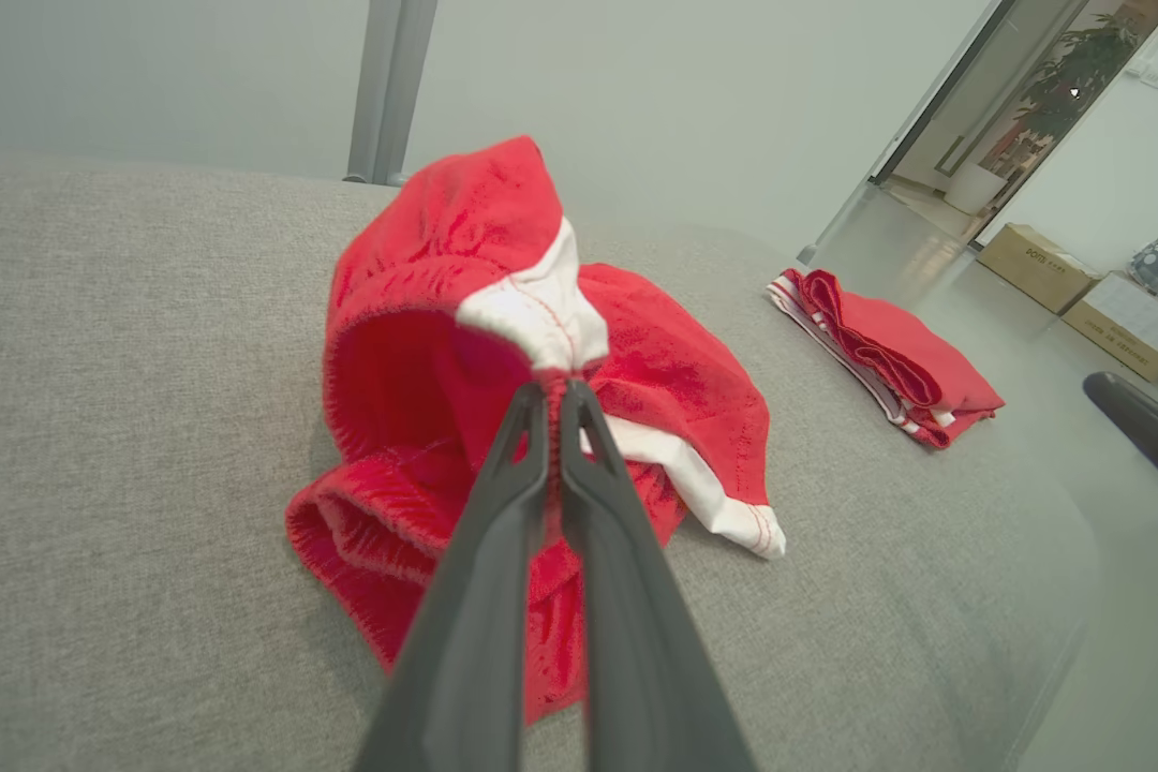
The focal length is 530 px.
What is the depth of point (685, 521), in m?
0.233
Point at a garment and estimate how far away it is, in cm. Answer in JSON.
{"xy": [917, 373], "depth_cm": 36.4}
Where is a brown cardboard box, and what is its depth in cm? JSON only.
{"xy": [1022, 255], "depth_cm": 289.0}
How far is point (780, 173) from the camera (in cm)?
98.7
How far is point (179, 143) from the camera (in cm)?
54.2
